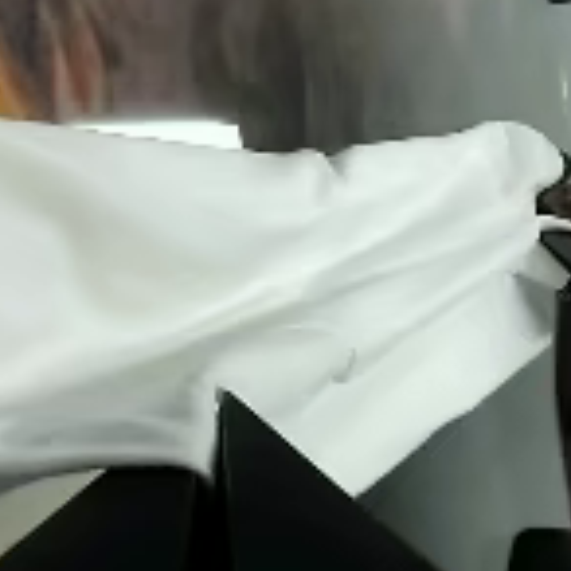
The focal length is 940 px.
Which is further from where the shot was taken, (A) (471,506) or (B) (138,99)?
(A) (471,506)

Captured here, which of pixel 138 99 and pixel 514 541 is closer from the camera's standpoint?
pixel 138 99

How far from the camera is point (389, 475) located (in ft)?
1.891

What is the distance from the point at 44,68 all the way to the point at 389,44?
33.1cm

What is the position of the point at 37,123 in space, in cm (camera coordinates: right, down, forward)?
(-8.7, -5.7, 32.5)

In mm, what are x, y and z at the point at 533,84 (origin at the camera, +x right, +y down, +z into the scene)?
(232, -189, 902)

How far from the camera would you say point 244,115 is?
451mm

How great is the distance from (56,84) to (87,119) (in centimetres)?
1.9

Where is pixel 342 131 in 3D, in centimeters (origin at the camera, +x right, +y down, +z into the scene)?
(3.2, -8.9, 54.6)

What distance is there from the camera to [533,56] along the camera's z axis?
906 mm

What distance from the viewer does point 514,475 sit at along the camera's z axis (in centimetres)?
79.0

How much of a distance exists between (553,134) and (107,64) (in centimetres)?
67.8

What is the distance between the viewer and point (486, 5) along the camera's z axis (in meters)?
0.790

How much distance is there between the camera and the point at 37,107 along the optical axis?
32.7 centimetres

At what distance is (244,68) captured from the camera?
45.6 centimetres

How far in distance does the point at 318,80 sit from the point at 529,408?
0.425 m

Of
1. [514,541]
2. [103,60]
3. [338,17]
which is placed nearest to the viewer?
[103,60]

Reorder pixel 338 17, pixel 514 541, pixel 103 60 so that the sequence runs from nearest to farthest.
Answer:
pixel 103 60 < pixel 338 17 < pixel 514 541

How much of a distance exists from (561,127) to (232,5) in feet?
2.011

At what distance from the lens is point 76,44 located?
347 millimetres

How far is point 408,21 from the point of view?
0.644 m

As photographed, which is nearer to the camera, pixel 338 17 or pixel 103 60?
pixel 103 60

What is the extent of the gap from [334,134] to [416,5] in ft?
0.568
